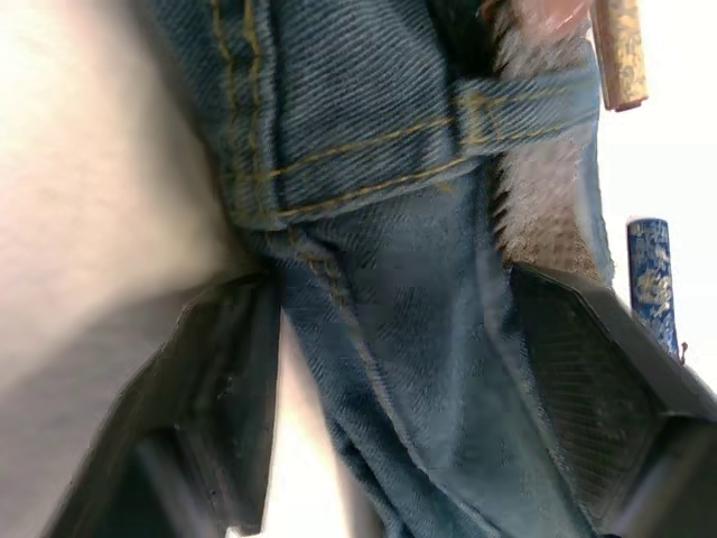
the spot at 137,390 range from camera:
6.2 cm
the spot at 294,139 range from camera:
7.3 cm
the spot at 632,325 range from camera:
6.7 cm
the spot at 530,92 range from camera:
8.3 cm
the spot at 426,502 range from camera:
12.6 cm
